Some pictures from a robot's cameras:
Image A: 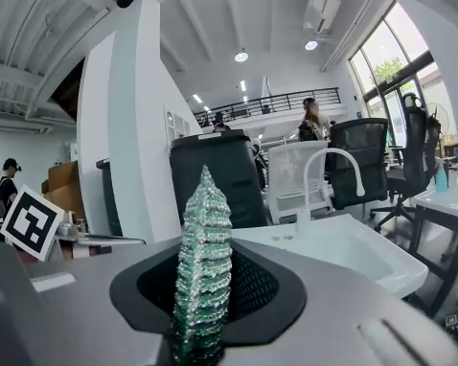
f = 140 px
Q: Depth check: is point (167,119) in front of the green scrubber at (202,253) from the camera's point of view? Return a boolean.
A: False
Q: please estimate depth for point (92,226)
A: 0.96 m
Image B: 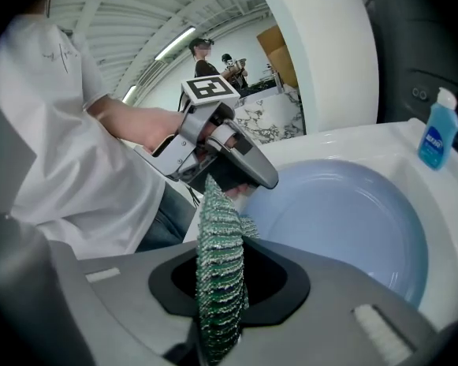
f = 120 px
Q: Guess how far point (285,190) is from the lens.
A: 0.15 m
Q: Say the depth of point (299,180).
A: 0.15 m
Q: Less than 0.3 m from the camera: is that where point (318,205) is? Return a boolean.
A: True
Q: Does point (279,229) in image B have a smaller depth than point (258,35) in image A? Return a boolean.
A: True
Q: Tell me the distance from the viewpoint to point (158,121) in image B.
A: 0.13 m
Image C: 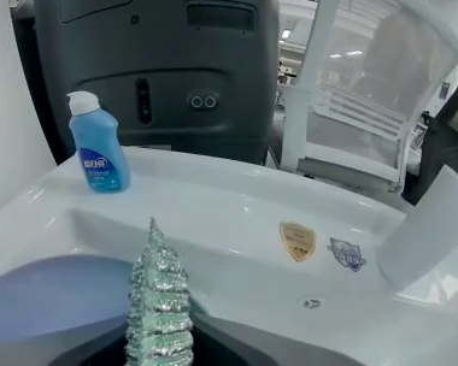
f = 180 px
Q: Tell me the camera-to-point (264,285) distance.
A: 0.14 m
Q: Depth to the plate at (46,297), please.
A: 0.08 m
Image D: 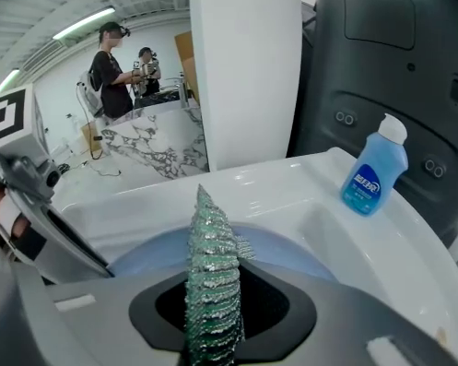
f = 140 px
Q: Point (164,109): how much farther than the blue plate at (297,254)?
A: 0.62 m
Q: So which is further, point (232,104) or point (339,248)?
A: Point (232,104)
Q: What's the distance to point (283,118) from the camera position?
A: 0.36 m
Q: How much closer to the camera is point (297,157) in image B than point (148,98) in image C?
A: 0.15 m
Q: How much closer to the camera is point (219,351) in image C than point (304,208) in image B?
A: 0.07 m
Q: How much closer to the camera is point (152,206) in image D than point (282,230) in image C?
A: 0.03 m
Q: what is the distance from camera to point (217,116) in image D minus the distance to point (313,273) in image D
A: 0.19 m
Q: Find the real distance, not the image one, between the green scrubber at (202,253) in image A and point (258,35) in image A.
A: 6.33 m
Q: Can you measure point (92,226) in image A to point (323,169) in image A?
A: 1.97 m
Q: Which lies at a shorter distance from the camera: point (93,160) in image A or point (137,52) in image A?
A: Point (137,52) in image A
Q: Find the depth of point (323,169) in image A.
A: 0.98 m
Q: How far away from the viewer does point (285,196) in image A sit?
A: 1.01 m
